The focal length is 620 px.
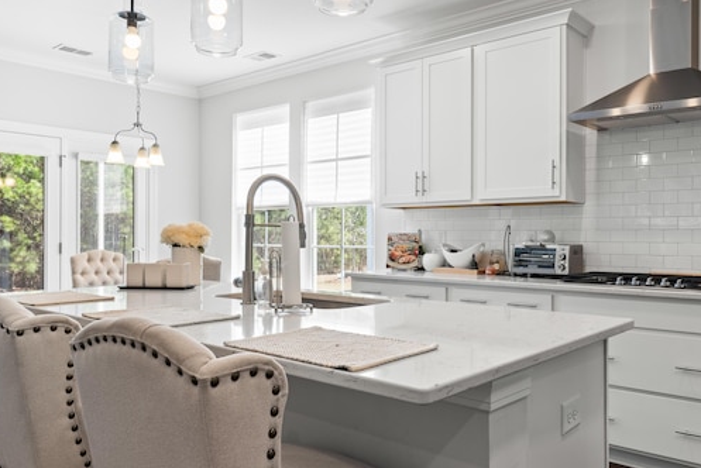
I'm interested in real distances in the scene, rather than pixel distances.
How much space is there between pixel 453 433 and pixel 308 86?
470 cm

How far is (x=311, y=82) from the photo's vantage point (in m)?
5.62

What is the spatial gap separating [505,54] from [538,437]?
2989 millimetres

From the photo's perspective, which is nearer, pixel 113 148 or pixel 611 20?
pixel 611 20

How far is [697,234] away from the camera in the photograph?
3471 millimetres

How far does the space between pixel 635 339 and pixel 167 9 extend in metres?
3.66

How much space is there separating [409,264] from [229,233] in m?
2.47

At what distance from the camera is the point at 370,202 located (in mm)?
5178

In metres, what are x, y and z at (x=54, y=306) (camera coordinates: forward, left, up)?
(2.28, 1.08, -0.27)

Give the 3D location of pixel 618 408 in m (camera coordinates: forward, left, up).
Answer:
(3.11, -1.36, -0.88)

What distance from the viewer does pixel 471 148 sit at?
161 inches

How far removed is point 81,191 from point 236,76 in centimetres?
183

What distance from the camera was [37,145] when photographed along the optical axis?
5.50 metres

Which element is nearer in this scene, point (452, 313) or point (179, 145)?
point (452, 313)

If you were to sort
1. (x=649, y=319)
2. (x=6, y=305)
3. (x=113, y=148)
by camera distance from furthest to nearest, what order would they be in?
(x=113, y=148) > (x=649, y=319) > (x=6, y=305)

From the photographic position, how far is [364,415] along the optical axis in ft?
4.99

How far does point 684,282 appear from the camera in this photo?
3030 millimetres

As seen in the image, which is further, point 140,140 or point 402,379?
point 140,140

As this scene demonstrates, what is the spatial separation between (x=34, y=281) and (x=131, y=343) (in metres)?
5.13

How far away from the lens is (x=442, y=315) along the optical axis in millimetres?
1906

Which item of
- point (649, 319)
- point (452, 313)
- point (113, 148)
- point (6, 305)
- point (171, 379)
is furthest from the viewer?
point (113, 148)

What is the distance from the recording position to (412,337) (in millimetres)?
1518

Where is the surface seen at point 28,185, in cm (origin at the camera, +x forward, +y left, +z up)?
(547, 278, 42)
